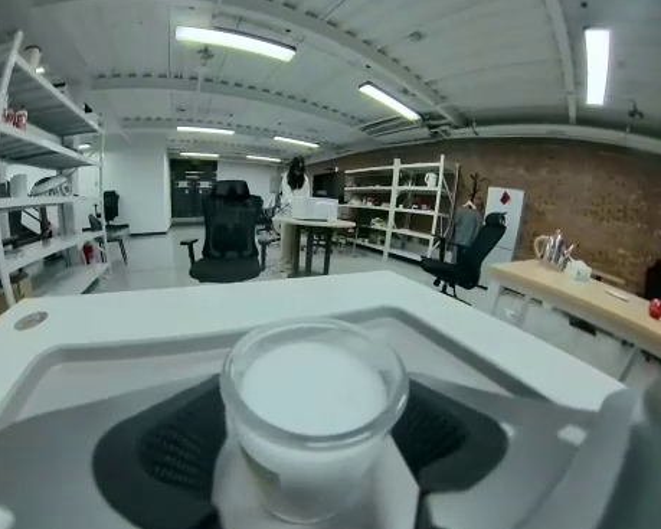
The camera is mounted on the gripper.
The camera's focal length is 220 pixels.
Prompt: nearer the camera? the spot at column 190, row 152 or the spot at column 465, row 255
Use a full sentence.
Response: Of the spot at column 190, row 152 and the spot at column 465, row 255, nearest the camera position is the spot at column 465, row 255.

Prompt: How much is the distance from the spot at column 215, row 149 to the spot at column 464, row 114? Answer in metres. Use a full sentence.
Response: The distance from the spot at column 215, row 149 to the spot at column 464, row 114 is 5.17 metres.

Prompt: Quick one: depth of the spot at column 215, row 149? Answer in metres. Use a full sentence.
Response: The depth at the spot at column 215, row 149 is 4.49 metres.

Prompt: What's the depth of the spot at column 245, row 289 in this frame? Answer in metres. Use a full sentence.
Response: The depth at the spot at column 245, row 289 is 0.29 metres.

